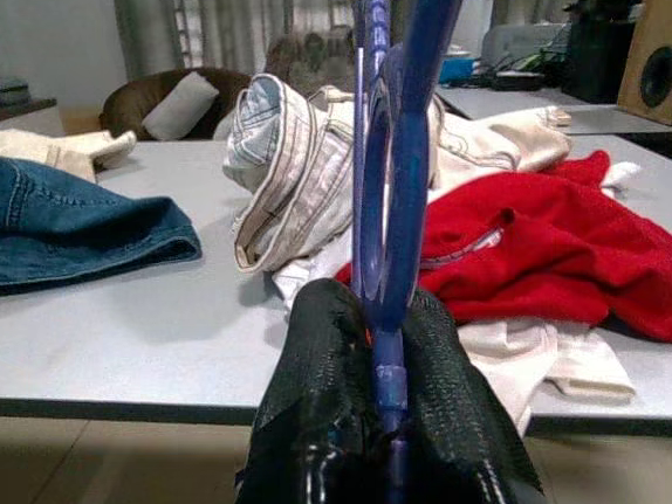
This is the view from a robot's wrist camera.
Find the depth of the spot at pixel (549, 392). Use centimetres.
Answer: around 27.7 centimeters
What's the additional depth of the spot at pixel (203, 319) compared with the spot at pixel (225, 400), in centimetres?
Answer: around 7.9 centimeters
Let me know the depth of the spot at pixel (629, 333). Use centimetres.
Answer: around 32.8 centimeters
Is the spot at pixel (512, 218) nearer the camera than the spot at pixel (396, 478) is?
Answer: no
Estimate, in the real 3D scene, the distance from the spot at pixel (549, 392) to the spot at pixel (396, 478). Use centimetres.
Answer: around 25.1 centimeters
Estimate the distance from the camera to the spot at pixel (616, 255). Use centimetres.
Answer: around 32.2 centimeters
